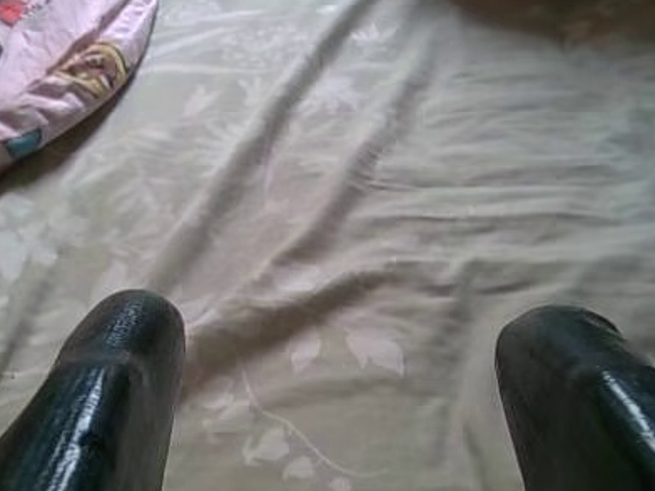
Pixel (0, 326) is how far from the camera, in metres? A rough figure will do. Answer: roughly 0.41 m
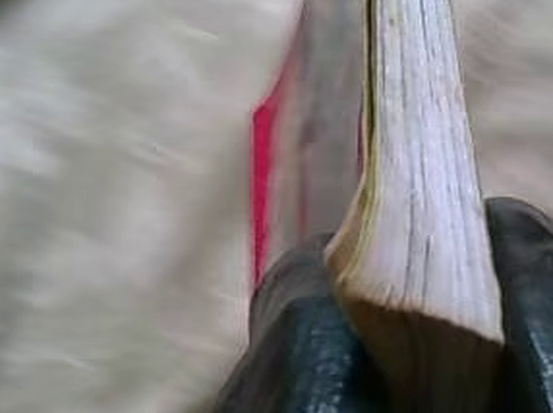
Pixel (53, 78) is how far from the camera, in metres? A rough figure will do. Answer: roughly 0.43 m
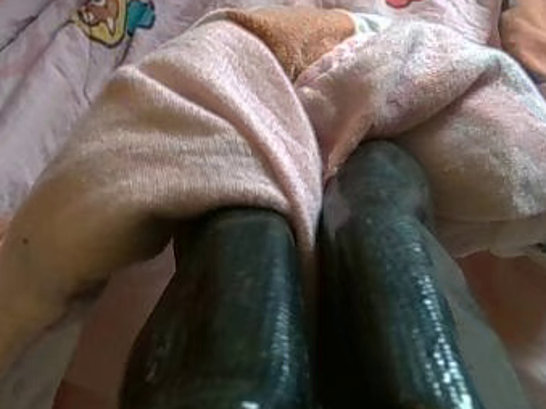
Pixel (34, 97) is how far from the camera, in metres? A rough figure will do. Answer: roughly 0.46 m
